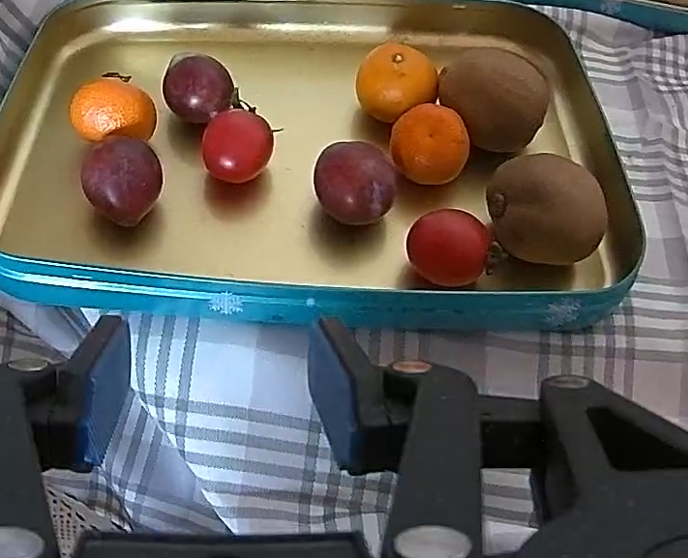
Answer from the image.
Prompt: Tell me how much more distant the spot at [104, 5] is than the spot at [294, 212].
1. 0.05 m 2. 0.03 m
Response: 1

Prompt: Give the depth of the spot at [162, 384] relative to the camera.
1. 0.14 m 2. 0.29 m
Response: 2

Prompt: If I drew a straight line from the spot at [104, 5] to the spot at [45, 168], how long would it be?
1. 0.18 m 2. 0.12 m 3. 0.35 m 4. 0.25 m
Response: 2

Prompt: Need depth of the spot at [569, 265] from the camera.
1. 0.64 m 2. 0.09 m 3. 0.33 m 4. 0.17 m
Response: 3

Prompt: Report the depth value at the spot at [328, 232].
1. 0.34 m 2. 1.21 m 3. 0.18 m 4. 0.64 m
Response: 1

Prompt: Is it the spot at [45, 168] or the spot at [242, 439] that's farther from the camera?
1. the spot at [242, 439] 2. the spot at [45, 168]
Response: 2

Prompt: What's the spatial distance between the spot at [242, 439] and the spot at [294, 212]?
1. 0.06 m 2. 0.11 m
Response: 2

